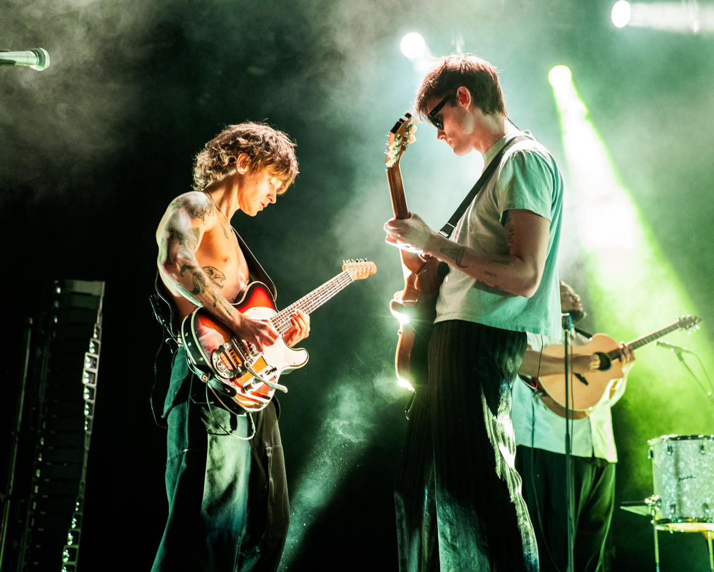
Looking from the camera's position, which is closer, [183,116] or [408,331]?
[408,331]

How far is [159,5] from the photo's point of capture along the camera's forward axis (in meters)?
4.75

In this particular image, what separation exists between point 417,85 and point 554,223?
11.7ft

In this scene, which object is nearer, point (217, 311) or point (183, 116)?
point (217, 311)

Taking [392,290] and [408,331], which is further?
[392,290]

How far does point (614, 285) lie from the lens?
18.2 ft

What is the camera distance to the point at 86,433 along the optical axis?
7.91ft

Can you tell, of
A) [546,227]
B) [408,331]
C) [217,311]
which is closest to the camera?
[546,227]

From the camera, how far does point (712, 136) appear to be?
5.42 meters

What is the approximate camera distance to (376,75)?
5.32 metres

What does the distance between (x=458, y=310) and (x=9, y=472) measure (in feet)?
6.49

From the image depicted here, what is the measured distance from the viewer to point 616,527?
5.13 m

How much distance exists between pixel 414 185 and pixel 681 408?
10.4ft

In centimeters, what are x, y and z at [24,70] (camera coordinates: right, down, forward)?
(-258, -167, 447)

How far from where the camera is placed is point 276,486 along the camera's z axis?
3.09 meters

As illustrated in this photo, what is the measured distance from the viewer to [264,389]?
302 centimetres

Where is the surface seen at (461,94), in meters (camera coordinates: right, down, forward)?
(0.42, -0.77, 2.32)

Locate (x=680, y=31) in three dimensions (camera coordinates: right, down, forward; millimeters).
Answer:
(3056, -2402, 5441)

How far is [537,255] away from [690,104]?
471 centimetres

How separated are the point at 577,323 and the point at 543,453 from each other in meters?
1.63

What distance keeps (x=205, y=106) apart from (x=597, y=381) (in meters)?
3.93

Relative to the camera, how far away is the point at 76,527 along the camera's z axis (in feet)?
7.97

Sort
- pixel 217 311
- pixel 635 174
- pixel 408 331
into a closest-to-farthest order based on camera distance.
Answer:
pixel 408 331 < pixel 217 311 < pixel 635 174
